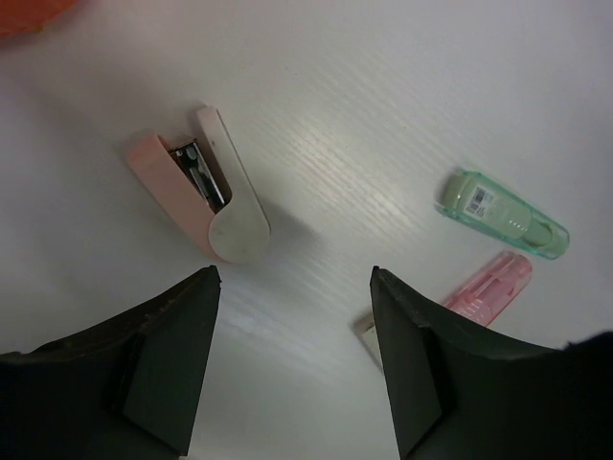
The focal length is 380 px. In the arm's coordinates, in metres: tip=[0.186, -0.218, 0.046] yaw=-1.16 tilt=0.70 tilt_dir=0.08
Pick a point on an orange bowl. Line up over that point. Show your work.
Orange bowl: pixel (29, 18)
Going straight down, the gripper lands at: (273, 249)
Offset right in the image ≈ -0.086 m
Offset up in the image ≈ 0.094 m
Image right, in the arm's axes = (cos(yaw), sin(yaw)) = (cos(-1.16), sin(-1.16)) = (0.399, -0.917)
Image up, in the arm's axes = (-sin(yaw), cos(yaw)) = (0.917, 0.399)
Move = offset right × image right + offset up × image up = -0.086 × (0.399, -0.917) + 0.094 × (0.917, 0.399) = (0.052, 0.116) m
Target = tip + move = (0.186, -0.218) + (0.052, 0.116) = (0.238, -0.102) m
Distance to move = √(0.052² + 0.116²) = 0.127 m
Lined up before the move (within 0.02 m)? 0.127 ≥ 0.02, so no
